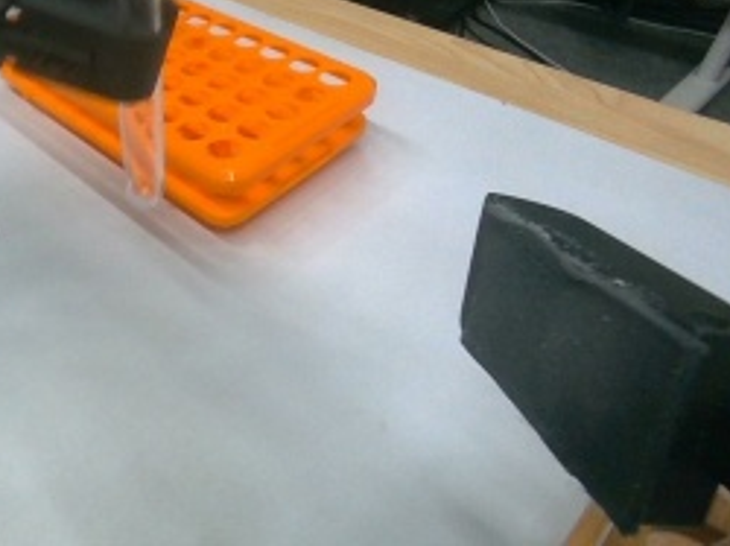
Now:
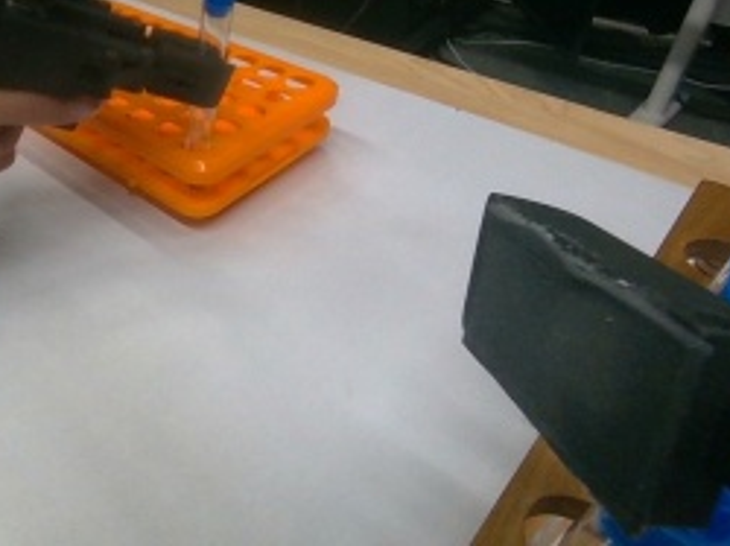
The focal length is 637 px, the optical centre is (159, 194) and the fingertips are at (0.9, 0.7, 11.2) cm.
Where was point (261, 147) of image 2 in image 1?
[294, 151]
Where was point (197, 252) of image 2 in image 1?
[224, 262]
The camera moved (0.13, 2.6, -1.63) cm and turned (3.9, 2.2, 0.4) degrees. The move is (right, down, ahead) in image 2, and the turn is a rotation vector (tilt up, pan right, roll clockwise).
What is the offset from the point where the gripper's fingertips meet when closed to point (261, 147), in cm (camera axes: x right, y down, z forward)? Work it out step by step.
Match in image 1: (294, 151)
Lens distortion: small
Without the rotation = (294, 151) rotated by (-3.9, -2.2, -0.4) degrees = (268, 194)
Parallax in y = 194 - 147 = 47 px
Pixels from centre = 194 - 194 = 0 px
Depth = (focal length * move down - pixels from centre * move ahead) / parallax = (637 * 2.6 - 0 * (-1.63)) / 47 = (1656.2 - 0) / 47 = 1656.2 / 47 = 35.2 cm
Right of the camera = (x - centre x) * depth / focal length = (261 - 159) * 35.2 / 637 = 5.6 cm
Down from the camera = (y - centre y) * depth / focal length = (147 - 194) * 35.2 / 637 = -2.6 cm
Offset = (right, down, depth) - fingertips = (5.6, -2.6, 35.2) - (0.9, 0.7, 11.2) = (4.7, -3.3, 24.0) cm
Between the fingers? no
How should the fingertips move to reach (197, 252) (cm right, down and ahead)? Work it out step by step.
Match in image 1: (224, 262)
Lens distortion: small
Without the rotation = (224, 262) rotated by (-3.9, -2.2, -0.4) degrees = (200, 306)
Parallax in y = 306 - 252 = 54 px
Pixels from centre = 306 - 194 = 112 px
Depth = (focal length * move down - pixels from centre * move ahead) / parallax = (637 * 2.6 - 112 * (-1.63)) / 54 = (1656.2 - (-182.56)) / 54 = 1838.76 / 54 = 34.1 cm
Right of the camera = (x - centre x) * depth / focal length = (197 - 159) * 34.1 / 637 = 2.0 cm
Down from the camera = (y - centre y) * depth / focal length = (252 - 194) * 34.1 / 637 = 3.1 cm
Offset = (right, down, depth) - fingertips = (2.0, 3.1, 34.1) - (0.9, 0.7, 11.2) = (1.1, 2.4, 22.9) cm
Between the fingers? no
